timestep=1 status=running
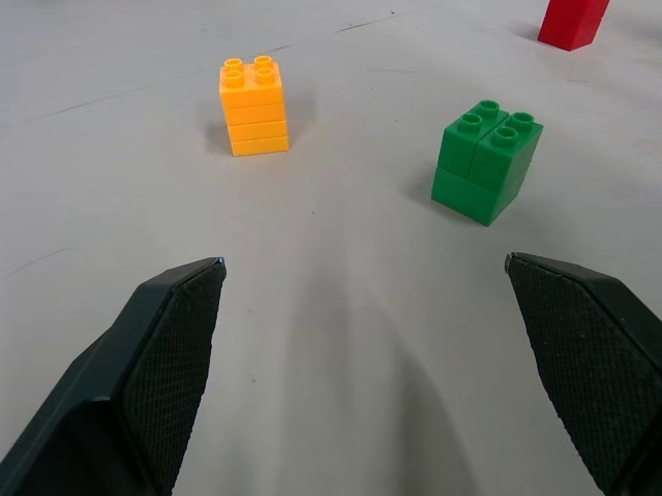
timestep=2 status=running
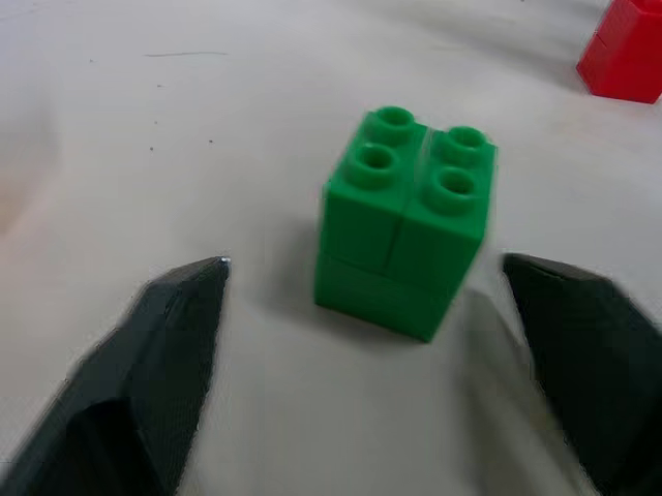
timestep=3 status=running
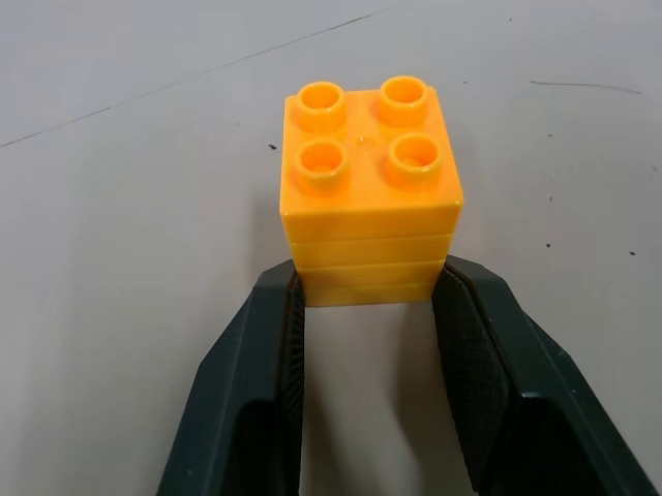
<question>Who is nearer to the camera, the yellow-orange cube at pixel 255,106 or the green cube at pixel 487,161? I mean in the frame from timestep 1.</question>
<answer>The green cube.</answer>
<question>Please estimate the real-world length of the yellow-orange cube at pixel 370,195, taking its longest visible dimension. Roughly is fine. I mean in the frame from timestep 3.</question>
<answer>About 2 in.</answer>
